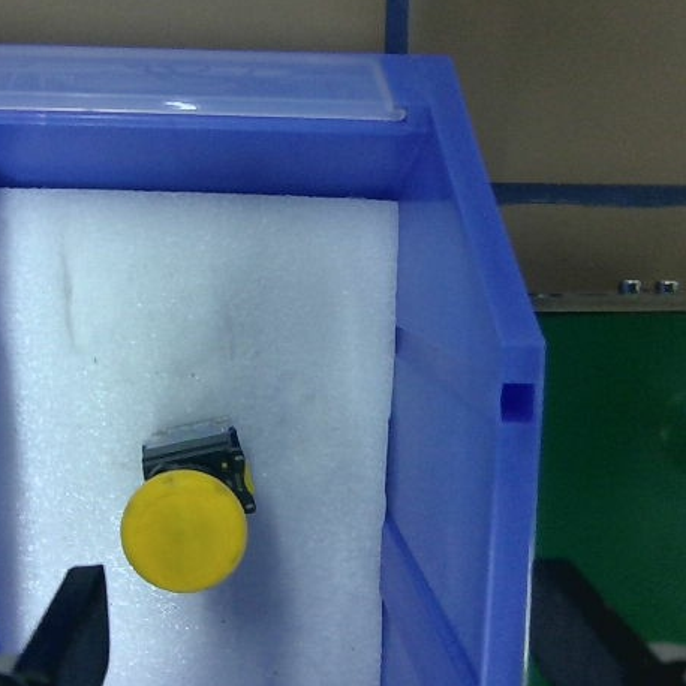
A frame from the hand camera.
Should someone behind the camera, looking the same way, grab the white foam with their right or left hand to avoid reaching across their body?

left

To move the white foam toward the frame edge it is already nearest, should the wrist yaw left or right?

right

